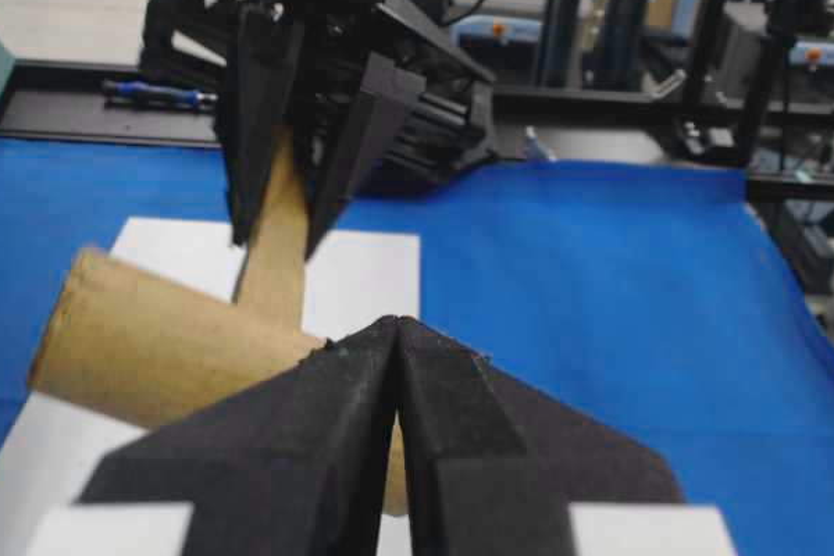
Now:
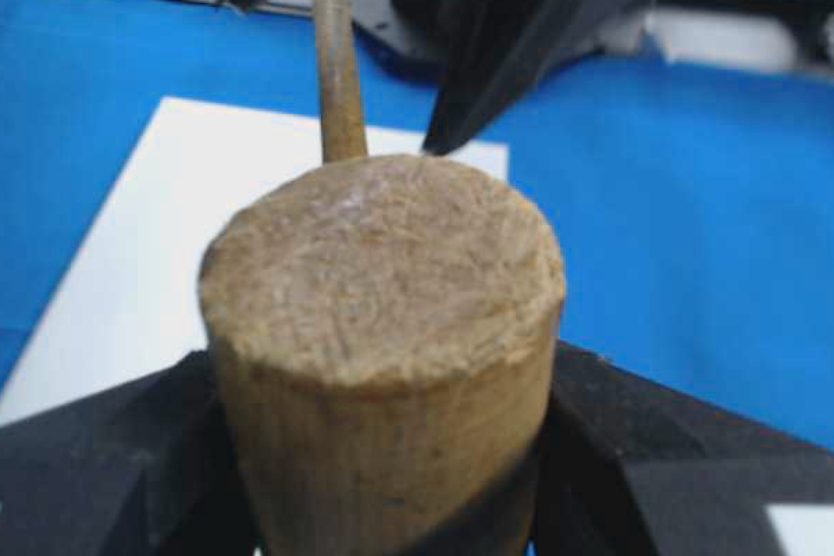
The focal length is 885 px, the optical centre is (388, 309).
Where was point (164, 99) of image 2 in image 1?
[129, 218]
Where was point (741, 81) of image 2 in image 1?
[613, 173]
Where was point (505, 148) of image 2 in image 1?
[416, 237]
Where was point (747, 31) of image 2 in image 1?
[617, 135]
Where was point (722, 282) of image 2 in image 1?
[603, 324]
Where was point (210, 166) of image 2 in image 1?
[172, 268]
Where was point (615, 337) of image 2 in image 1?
[516, 370]
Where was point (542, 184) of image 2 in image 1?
[451, 262]
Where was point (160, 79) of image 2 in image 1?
[125, 207]
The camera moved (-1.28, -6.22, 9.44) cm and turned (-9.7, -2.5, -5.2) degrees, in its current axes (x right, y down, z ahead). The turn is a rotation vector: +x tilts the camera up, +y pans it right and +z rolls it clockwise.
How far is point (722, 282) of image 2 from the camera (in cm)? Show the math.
Same point in image 1: (603, 324)
Lens distortion: small
Corrected for the turn = (603, 324) rotated by (9.7, 2.5, 5.2) degrees = (651, 194)
Shift in y = 194 - 282 = -88 px
Pixels from centre = 194 - 309 = -115 px
Depth = (focal length * move down - pixels from centre * move ahead) / shift = (885 * (-6.22) - (-115) * 9.44) / (-88) = (-5504.7 - (-1085.6)) / (-88) = -4419.1 / (-88) = 50.2 cm
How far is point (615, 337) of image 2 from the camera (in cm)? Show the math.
Same point in image 1: (516, 370)
Lens distortion: small
Corrected for the turn = (516, 370) rotated by (9.7, 2.5, 5.2) degrees = (557, 233)
Shift in y = 233 - 337 = -104 px
Pixels from centre = 233 - 309 = -76 px
Depth = (focal length * move down - pixels from centre * move ahead) / shift = (885 * (-6.22) - (-76) * 9.44) / (-104) = (-5504.7 - (-717.44)) / (-104) = -4787.26 / (-104) = 46.0 cm
